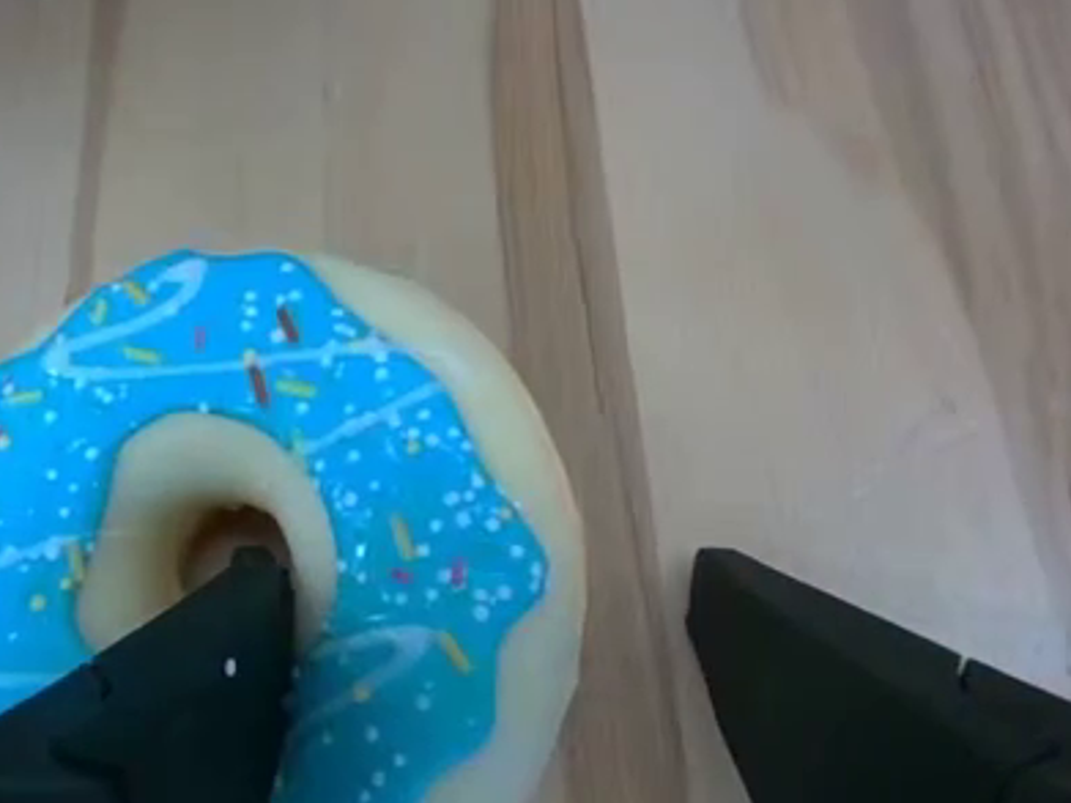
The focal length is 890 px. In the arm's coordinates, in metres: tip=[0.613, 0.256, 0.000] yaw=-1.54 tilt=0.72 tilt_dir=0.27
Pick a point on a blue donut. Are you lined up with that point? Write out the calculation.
Blue donut: at (223, 332)
Going straight down, the gripper lands at: (496, 580)
Gap right in the image ≈ -0.025 m
Gap up in the image ≈ 0.023 m
Image right, in the arm's axes = (cos(yaw), sin(yaw)) = (cos(-1.54), sin(-1.54)) = (0.031, -1.000)
Image up, in the arm's axes = (-sin(yaw), cos(yaw)) = (1.000, 0.031)
Move = gap right * image right + gap up * image up = -0.025 * (0.031, -1.000) + 0.023 * (1.000, 0.031) = (0.022, 0.026) m
Target = tip + move = (0.613, 0.256) + (0.022, 0.026) = (0.635, 0.282) m
Length of the move = sqrt(0.022^2 + 0.026^2) = 0.034 m
Lined up (within 0.02 m)? 0.034 >= 0.02, so no
